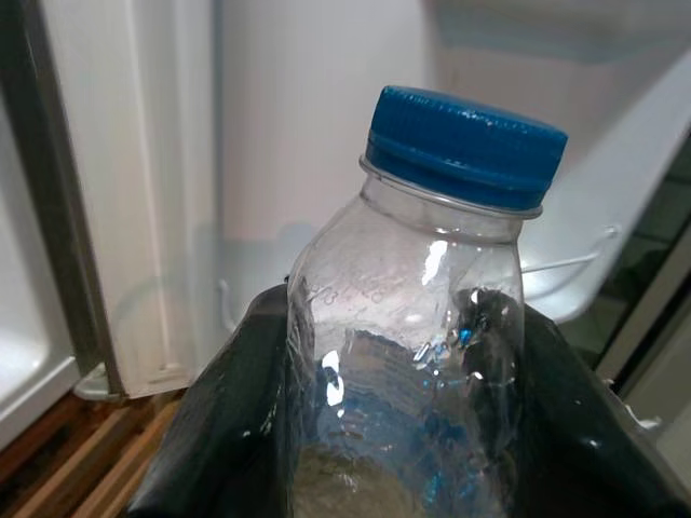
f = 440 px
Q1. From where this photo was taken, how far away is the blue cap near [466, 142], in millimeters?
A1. About 62 mm

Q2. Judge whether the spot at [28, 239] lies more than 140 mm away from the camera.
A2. Yes

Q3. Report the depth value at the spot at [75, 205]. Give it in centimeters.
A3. About 20.0 cm

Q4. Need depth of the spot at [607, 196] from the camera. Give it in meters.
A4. About 0.335 m

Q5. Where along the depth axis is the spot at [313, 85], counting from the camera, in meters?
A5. About 0.226 m

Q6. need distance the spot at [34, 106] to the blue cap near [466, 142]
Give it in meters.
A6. About 0.195 m

